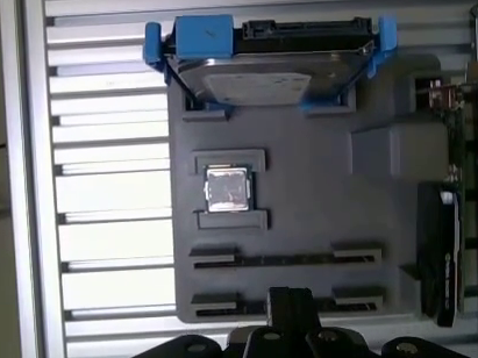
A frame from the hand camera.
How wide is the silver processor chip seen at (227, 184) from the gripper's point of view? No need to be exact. I'd put it at 3 cm.
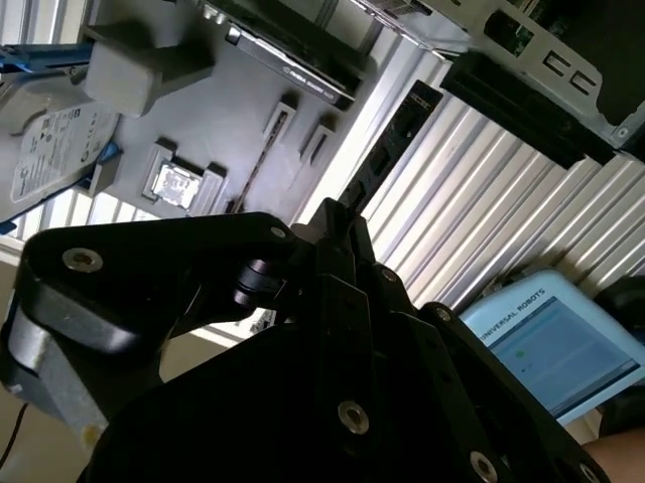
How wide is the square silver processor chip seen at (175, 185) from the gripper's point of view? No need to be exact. I'd put it at 4 cm.
